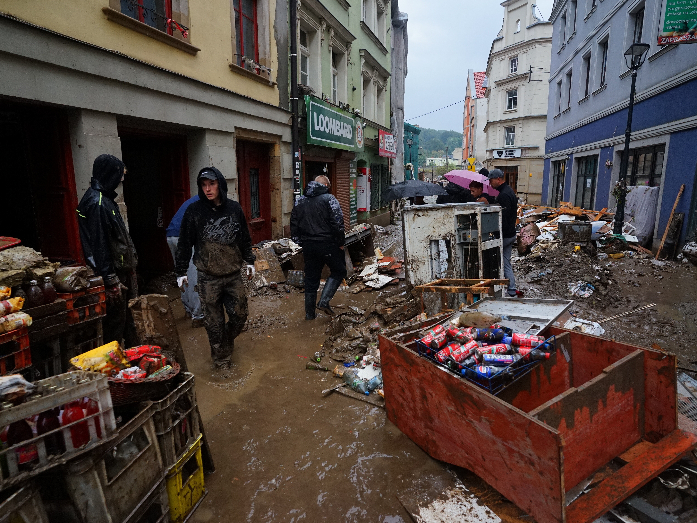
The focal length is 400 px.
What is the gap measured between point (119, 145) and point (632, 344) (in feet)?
18.9

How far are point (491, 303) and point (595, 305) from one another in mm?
3352

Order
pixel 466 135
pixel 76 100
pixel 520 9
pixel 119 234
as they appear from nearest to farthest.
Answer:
pixel 119 234 < pixel 76 100 < pixel 520 9 < pixel 466 135

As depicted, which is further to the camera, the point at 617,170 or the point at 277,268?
the point at 617,170

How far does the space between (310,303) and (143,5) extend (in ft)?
15.5

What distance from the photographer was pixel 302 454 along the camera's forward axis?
113 inches

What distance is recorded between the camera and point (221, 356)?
410 cm

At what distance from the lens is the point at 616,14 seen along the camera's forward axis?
12.2m

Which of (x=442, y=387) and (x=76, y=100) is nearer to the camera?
(x=442, y=387)

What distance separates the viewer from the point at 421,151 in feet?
244

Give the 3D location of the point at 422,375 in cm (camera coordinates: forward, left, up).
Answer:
(265, -49, -76)

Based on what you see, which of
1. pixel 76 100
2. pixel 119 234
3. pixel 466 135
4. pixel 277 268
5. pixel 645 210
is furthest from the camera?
pixel 466 135

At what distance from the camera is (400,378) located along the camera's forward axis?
2.89 meters

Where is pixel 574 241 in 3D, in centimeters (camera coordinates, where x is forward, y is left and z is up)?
(872, -496, 43)

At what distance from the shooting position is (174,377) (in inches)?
90.2

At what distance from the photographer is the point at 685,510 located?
2173 mm

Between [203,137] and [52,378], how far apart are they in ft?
18.5

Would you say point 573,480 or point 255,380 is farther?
point 255,380

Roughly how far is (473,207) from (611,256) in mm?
5114

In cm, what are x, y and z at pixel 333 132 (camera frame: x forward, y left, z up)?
(1103, 42, 358)

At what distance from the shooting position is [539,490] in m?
2.00

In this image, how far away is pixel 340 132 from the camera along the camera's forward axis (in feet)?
37.8

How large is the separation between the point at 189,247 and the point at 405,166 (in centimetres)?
2049
